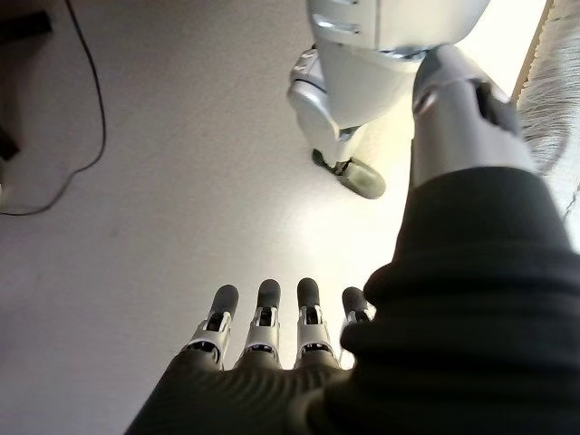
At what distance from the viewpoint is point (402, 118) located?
1.770 feet

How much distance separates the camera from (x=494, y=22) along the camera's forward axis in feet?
1.633

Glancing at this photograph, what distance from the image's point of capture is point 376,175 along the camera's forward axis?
54.6 cm

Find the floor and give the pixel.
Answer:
(136,227)

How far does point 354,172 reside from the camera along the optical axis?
562 millimetres
